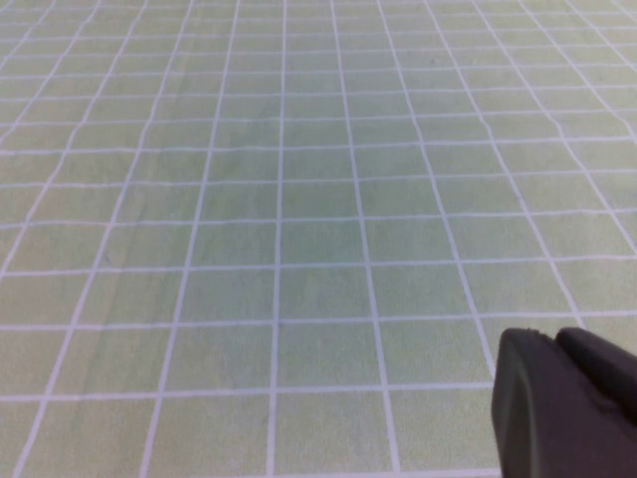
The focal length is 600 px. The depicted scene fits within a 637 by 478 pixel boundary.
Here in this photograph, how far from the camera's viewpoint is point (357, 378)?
27.1 centimetres

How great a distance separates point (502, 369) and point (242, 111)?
1.299 feet

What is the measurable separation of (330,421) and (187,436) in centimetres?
6.0

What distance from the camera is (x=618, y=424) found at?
7.8 centimetres

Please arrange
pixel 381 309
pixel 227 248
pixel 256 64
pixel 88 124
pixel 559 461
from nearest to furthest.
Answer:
pixel 559 461 < pixel 381 309 < pixel 227 248 < pixel 88 124 < pixel 256 64

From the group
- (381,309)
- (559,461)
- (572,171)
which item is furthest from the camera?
(572,171)

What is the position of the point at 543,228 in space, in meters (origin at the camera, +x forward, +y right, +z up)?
(0.351, 0.133, 0.011)

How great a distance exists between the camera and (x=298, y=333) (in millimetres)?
292

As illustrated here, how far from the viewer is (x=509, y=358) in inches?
3.81

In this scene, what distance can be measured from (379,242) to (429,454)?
0.133m

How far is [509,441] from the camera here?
69 millimetres

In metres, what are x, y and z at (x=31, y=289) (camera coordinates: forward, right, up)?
(0.318, -0.149, -0.022)

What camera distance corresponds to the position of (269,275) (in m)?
0.324

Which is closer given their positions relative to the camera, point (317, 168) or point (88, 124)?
point (317, 168)

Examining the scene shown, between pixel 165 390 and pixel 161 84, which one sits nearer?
pixel 165 390

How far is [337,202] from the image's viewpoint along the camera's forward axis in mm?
373

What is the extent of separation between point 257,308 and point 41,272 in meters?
0.122

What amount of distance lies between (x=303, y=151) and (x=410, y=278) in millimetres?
142

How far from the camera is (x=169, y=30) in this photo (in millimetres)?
582

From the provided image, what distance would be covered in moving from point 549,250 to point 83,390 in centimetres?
25.1

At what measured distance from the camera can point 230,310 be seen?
0.304 m

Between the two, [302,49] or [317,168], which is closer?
[317,168]

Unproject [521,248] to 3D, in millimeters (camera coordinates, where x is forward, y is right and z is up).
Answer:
(338, 115, 0)
